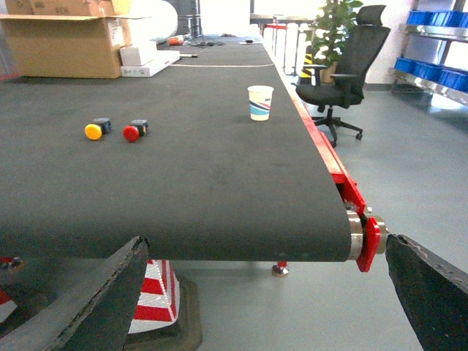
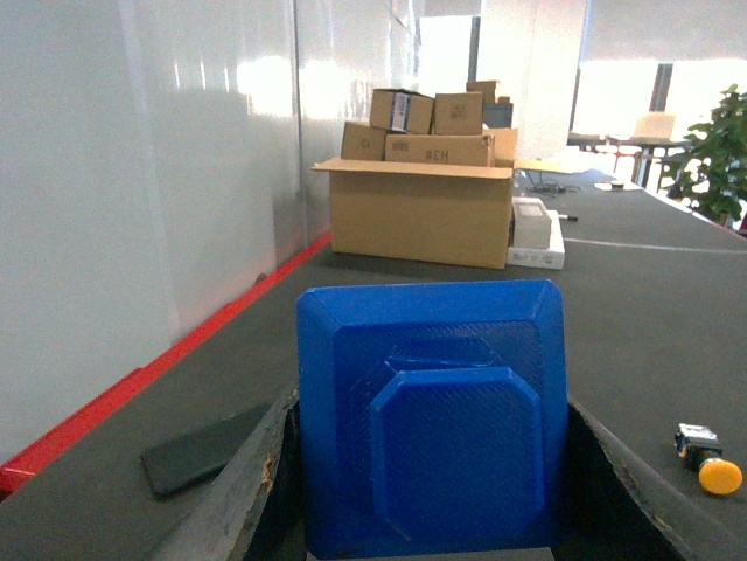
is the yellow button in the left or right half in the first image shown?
left
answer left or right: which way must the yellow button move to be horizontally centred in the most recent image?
left
